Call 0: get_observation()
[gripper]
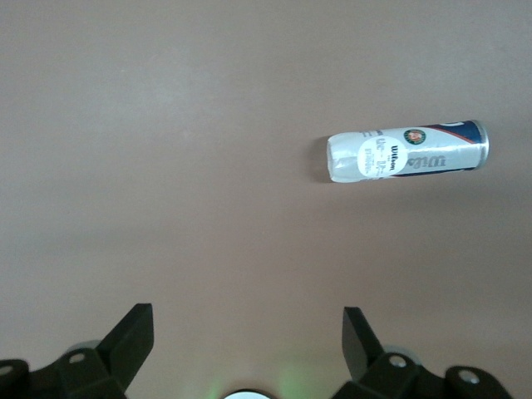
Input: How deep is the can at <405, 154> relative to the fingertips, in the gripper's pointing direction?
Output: 0.296 m.
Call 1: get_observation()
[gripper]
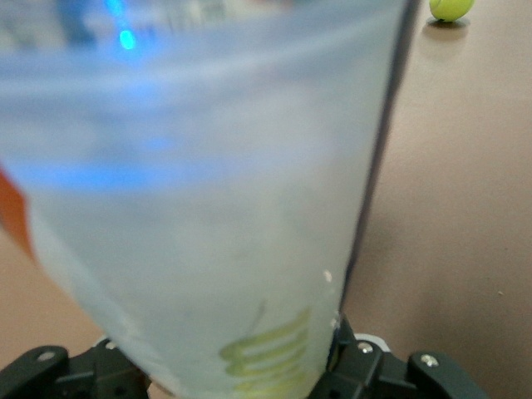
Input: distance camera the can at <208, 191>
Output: 0.252 m.
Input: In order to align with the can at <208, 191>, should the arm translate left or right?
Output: Left.
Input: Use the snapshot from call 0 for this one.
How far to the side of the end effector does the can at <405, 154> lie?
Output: Right: 0.201 m.
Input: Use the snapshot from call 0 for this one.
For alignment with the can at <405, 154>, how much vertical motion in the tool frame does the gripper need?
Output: Up: 0.105 m.
